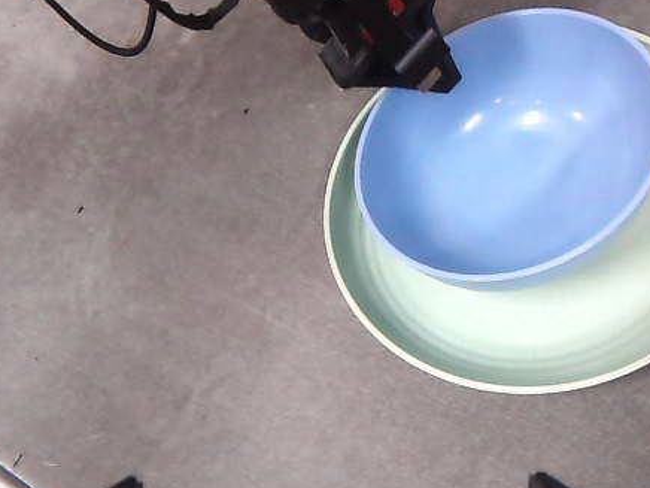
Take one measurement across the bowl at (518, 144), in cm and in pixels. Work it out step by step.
Physical size ≈ 14.0 cm
Edge pixels: (395, 252), (639, 41)
Apparent size = √((639 − 395)² + (252 − 41)²) = 323 px
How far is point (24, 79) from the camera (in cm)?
47.4
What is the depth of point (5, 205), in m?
0.443
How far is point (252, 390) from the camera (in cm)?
35.9
